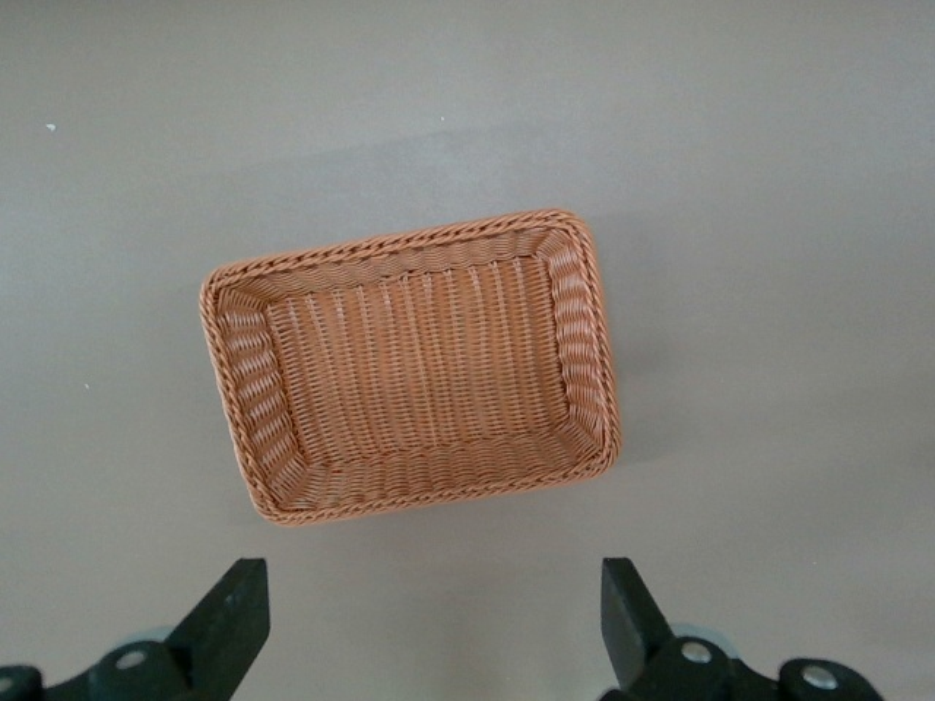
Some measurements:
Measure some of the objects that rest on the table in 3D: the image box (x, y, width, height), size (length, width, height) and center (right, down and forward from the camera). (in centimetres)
- brown wicker basket: [200, 210, 421, 314]; [33.9, 24.0, 6.1]; [-4.6, 1.7, 52.5] cm

